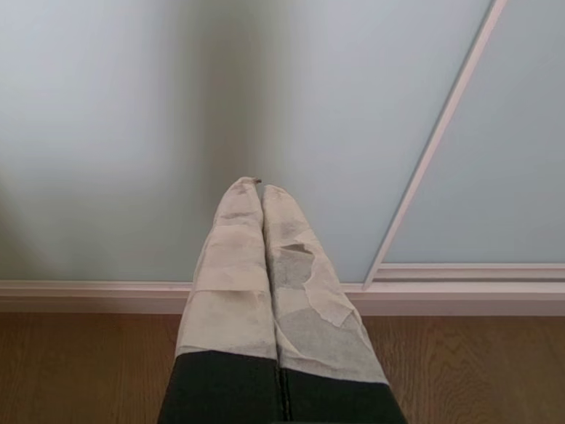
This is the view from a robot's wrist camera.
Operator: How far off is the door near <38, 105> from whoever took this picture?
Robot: 18.3 inches.
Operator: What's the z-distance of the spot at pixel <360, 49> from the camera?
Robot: 18.1 inches.
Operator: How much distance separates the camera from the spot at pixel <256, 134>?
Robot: 20.9 inches.
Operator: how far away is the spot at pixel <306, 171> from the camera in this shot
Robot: 23.0 inches.
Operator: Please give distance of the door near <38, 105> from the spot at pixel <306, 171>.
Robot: 12.5 inches.
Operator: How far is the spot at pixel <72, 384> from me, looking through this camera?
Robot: 28.0 inches.
